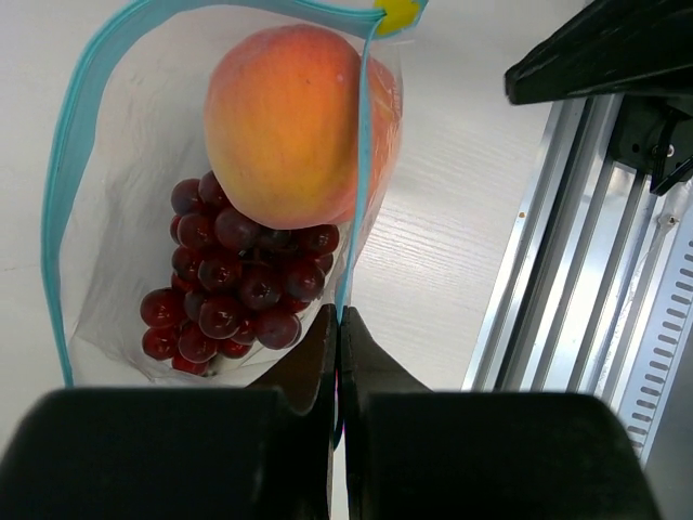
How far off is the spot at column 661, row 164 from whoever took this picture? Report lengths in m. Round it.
roughly 0.31 m
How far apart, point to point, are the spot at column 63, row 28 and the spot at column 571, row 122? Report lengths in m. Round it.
roughly 0.36 m
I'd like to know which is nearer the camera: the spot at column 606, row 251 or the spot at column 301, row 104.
the spot at column 301, row 104
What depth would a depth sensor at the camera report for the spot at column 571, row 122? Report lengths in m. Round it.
roughly 0.33 m
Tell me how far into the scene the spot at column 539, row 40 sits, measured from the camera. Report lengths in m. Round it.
roughly 0.31 m
